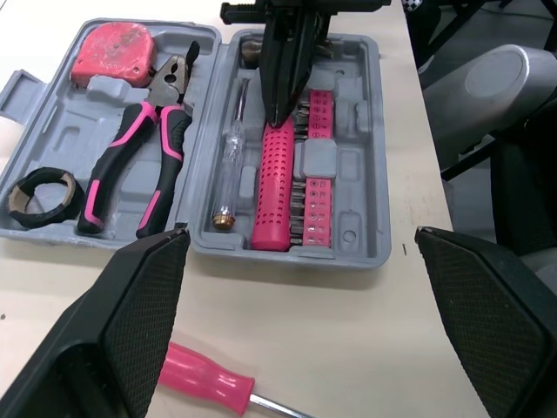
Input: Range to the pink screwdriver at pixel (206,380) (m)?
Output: 0.179 m
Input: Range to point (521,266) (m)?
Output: 0.069 m
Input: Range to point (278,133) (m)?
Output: 0.235 m
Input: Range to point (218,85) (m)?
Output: 0.254 m
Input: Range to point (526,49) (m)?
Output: 0.345 m
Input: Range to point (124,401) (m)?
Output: 0.062 m
